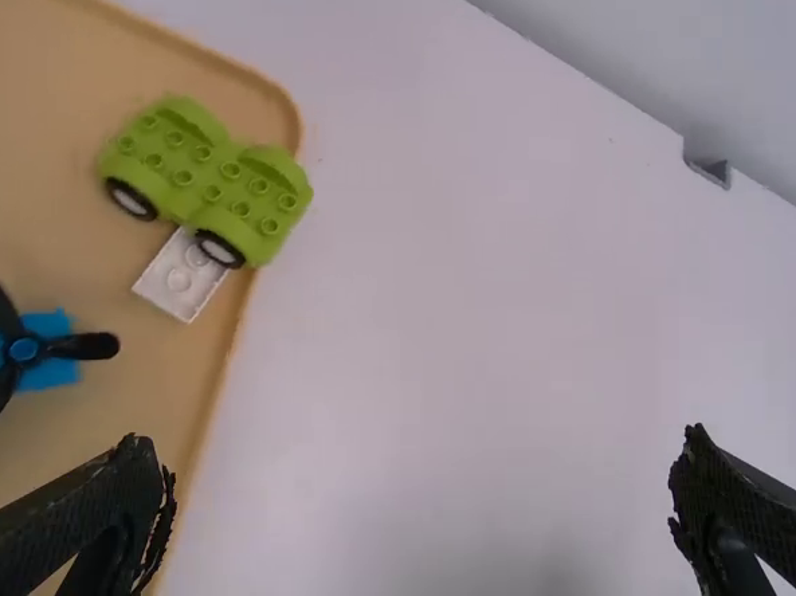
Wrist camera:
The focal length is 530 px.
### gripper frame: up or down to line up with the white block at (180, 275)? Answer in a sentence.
You'd move down.

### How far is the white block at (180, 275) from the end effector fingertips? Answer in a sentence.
Distance is 20.5 cm.

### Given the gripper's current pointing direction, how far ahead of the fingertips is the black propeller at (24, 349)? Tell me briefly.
The black propeller at (24, 349): 10.7 cm.

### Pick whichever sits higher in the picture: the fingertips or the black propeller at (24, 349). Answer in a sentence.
The black propeller at (24, 349) is higher in the picture.

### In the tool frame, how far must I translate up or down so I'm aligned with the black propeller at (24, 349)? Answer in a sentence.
Move 4.6 cm down.

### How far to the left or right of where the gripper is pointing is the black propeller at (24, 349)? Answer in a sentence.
That's 15.8 cm to the left.

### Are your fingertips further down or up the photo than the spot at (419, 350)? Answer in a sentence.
The fingertips are further down in the photo.

